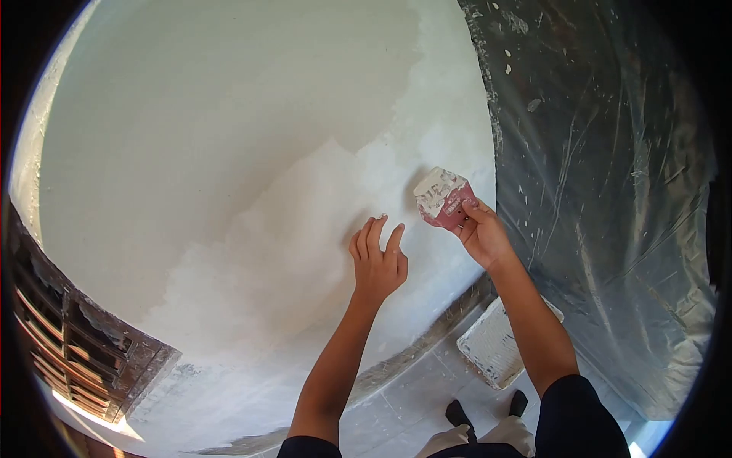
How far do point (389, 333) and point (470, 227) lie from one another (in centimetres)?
52.1

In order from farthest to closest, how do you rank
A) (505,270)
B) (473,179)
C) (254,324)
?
(473,179) → (254,324) → (505,270)

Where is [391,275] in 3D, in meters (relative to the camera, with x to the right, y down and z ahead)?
(0.043, 0.068, 0.384)

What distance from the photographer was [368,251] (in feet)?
1.20

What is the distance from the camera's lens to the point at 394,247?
1.153ft

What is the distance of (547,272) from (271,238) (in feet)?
2.84

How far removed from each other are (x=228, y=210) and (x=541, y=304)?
47.7cm

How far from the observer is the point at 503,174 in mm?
569

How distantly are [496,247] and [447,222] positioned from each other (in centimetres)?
10.0

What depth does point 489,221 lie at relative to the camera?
0.32 m

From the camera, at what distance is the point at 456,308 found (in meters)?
1.03

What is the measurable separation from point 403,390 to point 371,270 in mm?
1149

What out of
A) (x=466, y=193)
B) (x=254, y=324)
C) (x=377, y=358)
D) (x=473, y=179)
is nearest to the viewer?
(x=466, y=193)

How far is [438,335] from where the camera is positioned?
1.10 meters

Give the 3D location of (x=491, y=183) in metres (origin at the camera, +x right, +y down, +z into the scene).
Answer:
(0.366, -0.150, 0.599)

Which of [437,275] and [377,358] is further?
[377,358]

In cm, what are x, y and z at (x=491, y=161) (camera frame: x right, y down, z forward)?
(34.1, -19.8, 54.9)

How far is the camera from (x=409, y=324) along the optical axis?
31.82 inches

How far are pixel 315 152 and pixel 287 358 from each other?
50.2cm

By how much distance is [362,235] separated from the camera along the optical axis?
363mm

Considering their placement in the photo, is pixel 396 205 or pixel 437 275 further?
pixel 437 275

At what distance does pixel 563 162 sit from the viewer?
35.8cm
